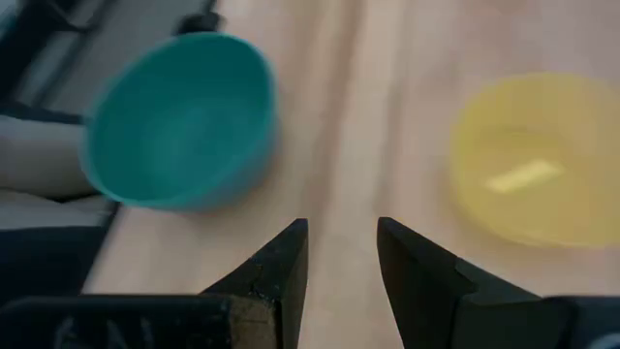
**What left-right shift would put the TCP in line with the yellow bowl at x=533, y=159 (meters)?**
The TCP must translate sideways to align with the yellow bowl at x=533, y=159, by 0.151 meters to the right.

**To aim at the teal bowl at x=179, y=122, where should the TCP go, across and up or down (meters)?**
Centering the claw on the teal bowl at x=179, y=122 means moving it 0.129 meters to the left and 0.003 meters up.

**How far does the hand have to reach forward to get level with the yellow bowl at x=533, y=159 (meters)?**
Along the tool axis, the yellow bowl at x=533, y=159 sits beyond the tool tip by 0.121 meters.

**Ignoring left-right and up-down, how far ahead of the fingers along the gripper's axis is the teal bowl at x=179, y=122 (meters)?**
The approach depth from the fingertips to the teal bowl at x=179, y=122 is about 0.183 meters.

